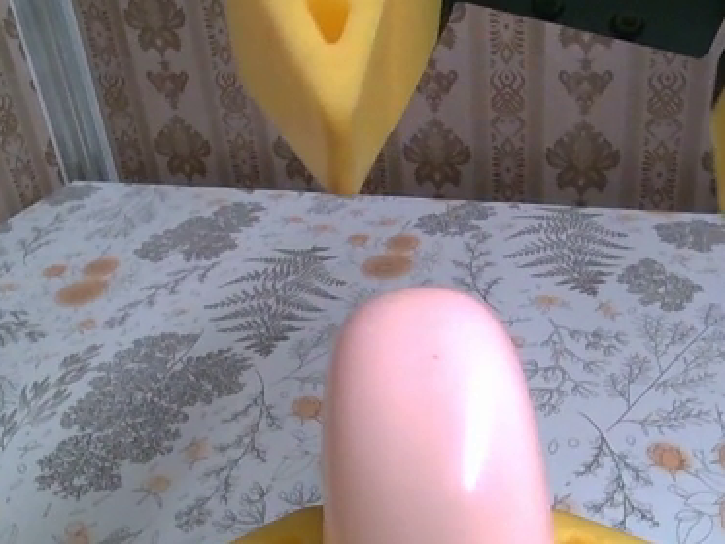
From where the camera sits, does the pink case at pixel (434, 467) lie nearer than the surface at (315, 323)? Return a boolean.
True
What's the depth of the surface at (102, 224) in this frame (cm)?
72cm.
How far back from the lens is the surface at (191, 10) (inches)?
30in.
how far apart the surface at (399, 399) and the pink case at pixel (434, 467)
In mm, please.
7mm.
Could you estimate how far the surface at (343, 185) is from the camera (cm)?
9cm.
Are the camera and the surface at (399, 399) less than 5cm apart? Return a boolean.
False
